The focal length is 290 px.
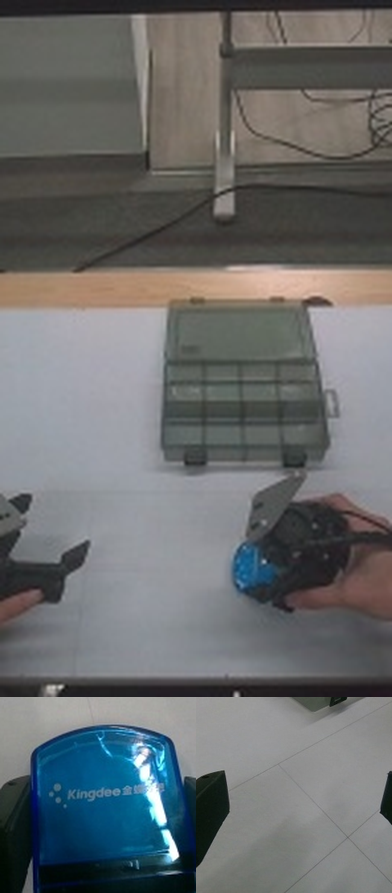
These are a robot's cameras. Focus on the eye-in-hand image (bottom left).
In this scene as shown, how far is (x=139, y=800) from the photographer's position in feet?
0.266

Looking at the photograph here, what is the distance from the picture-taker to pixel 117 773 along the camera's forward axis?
82mm

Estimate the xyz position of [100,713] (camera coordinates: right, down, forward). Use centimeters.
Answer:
(0.1, -3.3, 11.6)

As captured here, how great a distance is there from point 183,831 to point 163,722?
5.3 centimetres

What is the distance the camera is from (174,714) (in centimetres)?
11.8

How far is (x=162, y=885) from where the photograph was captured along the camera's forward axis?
7.8 cm

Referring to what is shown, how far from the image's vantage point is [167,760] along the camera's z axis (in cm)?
8.4

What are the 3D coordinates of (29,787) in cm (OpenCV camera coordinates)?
(-2.0, -0.2, 8.5)

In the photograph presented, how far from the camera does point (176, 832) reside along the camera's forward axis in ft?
0.265

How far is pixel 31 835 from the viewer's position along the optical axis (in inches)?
3.19

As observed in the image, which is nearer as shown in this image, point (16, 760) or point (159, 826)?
point (159, 826)

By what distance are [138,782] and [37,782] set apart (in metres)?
0.029

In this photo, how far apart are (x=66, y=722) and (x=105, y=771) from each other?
0.043 meters

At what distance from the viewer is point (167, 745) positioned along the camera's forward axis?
0.277 feet

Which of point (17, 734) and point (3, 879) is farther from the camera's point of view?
point (17, 734)

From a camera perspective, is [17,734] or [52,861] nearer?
[52,861]

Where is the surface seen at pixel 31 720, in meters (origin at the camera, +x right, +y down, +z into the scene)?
(-0.027, -0.030, 0.114)

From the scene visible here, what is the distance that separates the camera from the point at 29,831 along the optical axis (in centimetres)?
8.1

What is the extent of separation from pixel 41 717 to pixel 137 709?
0.128 ft

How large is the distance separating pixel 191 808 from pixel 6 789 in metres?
0.055

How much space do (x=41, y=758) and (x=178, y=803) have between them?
1.61 inches
